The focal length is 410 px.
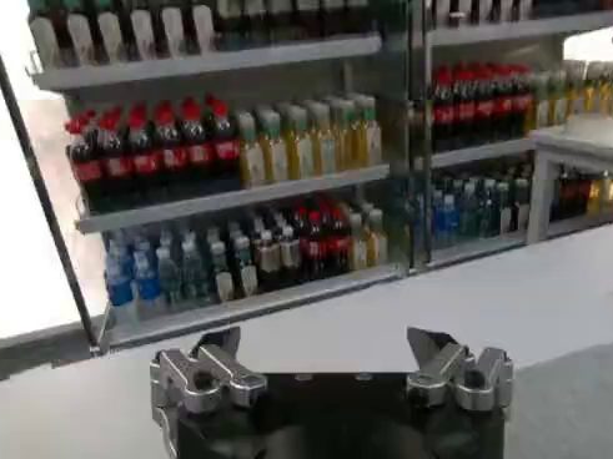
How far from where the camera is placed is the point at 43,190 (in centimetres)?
92.9

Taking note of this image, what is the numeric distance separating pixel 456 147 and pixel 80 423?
4.144ft

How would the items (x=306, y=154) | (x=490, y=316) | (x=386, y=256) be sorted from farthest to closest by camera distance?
(x=386, y=256)
(x=306, y=154)
(x=490, y=316)

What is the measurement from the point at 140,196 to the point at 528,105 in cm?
124.4

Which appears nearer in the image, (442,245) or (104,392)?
(104,392)

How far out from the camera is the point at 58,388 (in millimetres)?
361

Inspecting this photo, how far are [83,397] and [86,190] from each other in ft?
2.743

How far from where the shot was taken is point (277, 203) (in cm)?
140.9

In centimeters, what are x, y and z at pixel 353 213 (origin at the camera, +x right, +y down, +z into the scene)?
(15.0, -4.9, 130.8)

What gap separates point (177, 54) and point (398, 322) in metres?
0.921

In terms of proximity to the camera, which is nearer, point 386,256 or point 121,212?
point 121,212

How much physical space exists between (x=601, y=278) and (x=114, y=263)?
112.6 centimetres

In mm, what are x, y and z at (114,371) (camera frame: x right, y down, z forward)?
(-178, 131, 376)

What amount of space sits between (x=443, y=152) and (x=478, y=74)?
0.308 metres

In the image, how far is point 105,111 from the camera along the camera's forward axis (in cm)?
119.6

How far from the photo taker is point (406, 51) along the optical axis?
41.71 inches

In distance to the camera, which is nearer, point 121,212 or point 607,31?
point 121,212

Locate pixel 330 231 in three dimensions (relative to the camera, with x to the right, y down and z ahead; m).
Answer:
(0.073, 0.006, 1.275)

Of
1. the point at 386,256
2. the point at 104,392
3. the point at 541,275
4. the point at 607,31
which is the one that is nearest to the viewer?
the point at 104,392

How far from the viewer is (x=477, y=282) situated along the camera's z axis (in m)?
0.459

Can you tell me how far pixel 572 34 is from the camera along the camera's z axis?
5.463 ft

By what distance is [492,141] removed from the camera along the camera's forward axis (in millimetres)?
1350

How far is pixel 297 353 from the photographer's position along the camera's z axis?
37.5 cm
